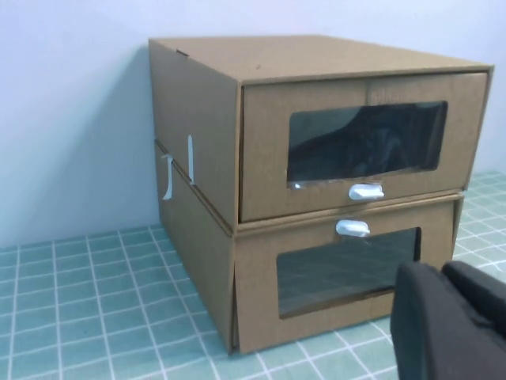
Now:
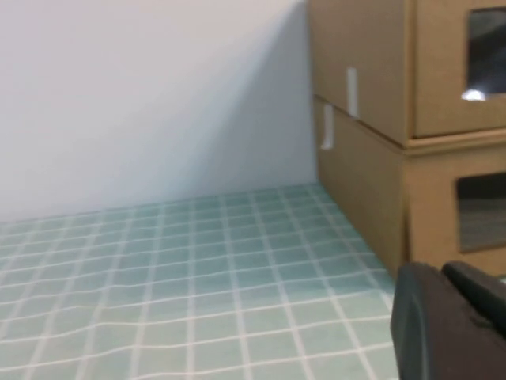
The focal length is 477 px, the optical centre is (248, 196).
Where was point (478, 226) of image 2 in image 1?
[298, 296]
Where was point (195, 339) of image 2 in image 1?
out of view
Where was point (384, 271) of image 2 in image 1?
[216, 333]
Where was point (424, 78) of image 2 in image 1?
[250, 170]
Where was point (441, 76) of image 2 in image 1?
[265, 168]
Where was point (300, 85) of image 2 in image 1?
[142, 129]
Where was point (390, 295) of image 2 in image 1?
[218, 363]
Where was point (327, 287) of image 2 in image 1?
[159, 358]
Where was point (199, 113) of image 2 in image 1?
[28, 154]
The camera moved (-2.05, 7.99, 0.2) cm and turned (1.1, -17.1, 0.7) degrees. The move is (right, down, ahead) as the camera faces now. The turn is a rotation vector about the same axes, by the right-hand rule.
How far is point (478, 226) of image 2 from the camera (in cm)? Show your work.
In image 1: (298, 296)
Lens distortion: small
Corrected for the turn = (298, 296) rotated by (-1.1, 17.1, -0.7) degrees = (453, 313)
Shift in y = 313 - 226 = 87 px
Pixels from centre = 313 - 196 = 117 px
Depth = (focal length * move down - pixels from centre * move ahead) / shift = (477 * 7.99 - 117 * 0.2) / 87 = (3811.23 - 23.4) / 87 = 3787.83 / 87 = 43.5 cm
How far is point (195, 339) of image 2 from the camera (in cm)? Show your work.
In image 1: out of view, so can't triangulate
Estimated depth: about 42.0 cm
